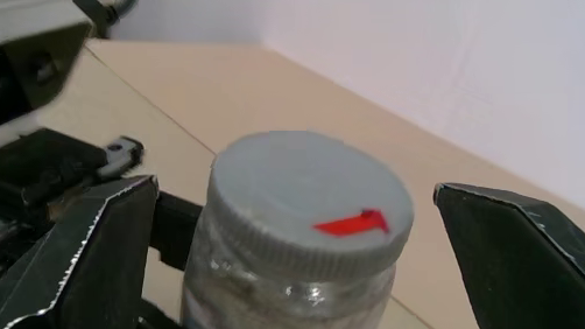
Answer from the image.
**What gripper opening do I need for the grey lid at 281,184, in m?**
0.045 m.

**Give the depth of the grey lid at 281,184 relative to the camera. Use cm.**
10.4 cm.

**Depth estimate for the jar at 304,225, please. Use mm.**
95 mm.

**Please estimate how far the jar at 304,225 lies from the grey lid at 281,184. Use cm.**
1.3 cm.

